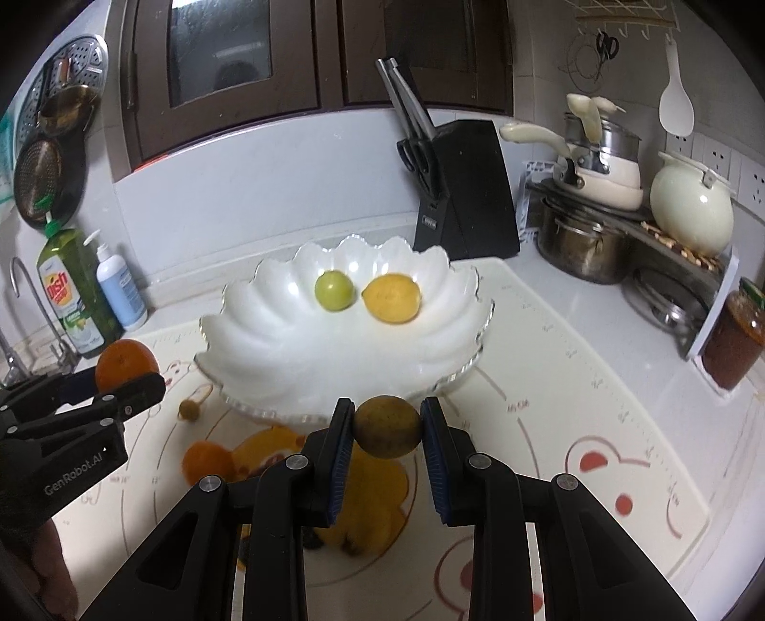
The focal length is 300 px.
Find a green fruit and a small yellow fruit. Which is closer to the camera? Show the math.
Green fruit: pixel (333, 290), depth ≈ 34.0 cm
Small yellow fruit: pixel (391, 296), depth ≈ 30.5 cm
Compare the depths: 30.5 < 34.0
Answer: small yellow fruit
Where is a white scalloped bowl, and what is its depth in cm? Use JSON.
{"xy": [282, 358], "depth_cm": 30.3}
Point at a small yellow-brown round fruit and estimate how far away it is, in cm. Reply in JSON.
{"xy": [386, 425], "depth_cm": 10.6}
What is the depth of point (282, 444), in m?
0.23
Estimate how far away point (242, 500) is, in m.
0.06
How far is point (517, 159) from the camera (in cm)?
42.0
